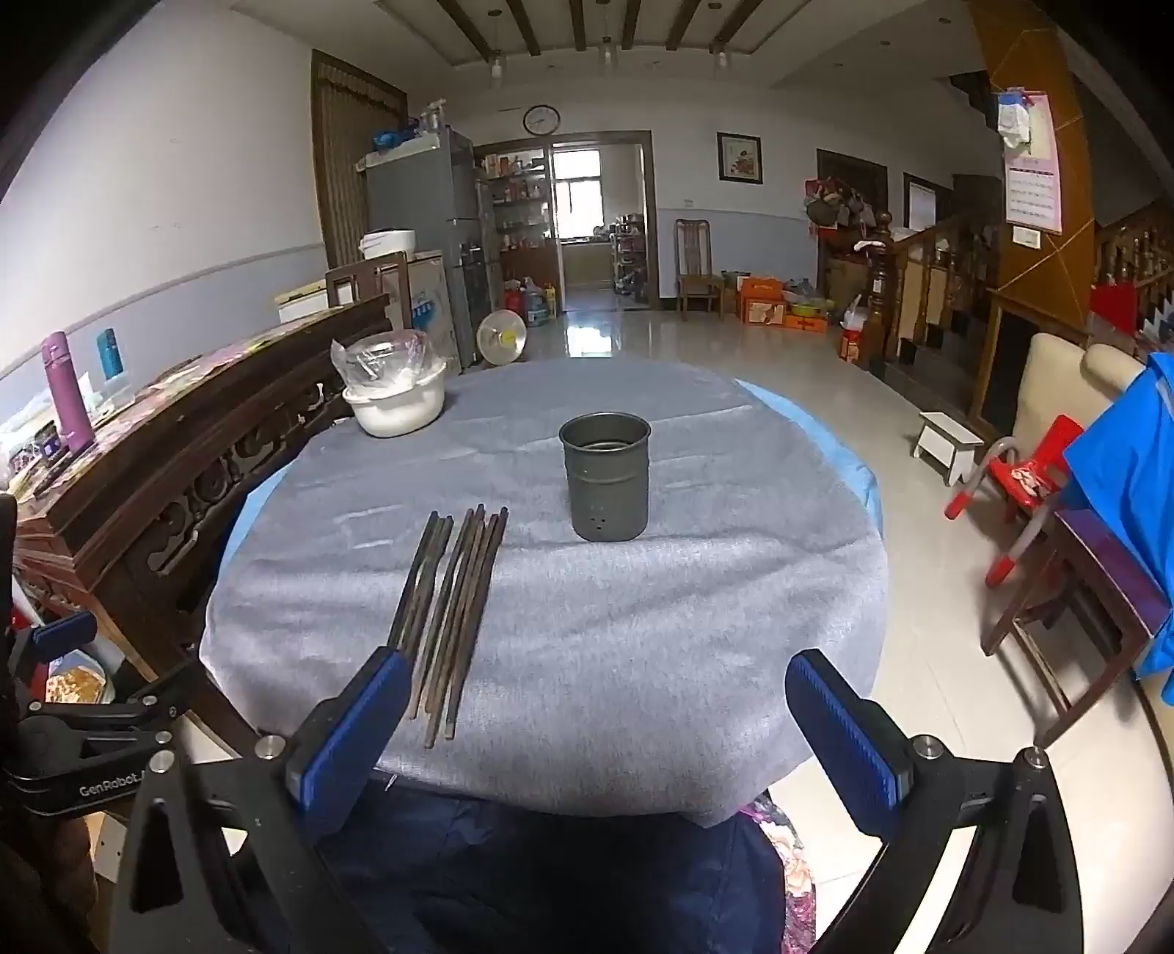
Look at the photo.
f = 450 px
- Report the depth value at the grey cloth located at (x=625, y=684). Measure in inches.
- 11.8 in or so.
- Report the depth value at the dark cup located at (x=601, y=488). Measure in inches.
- 15.4 in or so.
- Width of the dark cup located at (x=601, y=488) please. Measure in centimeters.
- I'd put it at 7.2 cm.
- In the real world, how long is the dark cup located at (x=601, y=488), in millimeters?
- 124 mm, roughly.
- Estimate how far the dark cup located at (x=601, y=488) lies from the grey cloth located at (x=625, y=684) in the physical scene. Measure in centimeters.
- Looks like 16.9 cm.
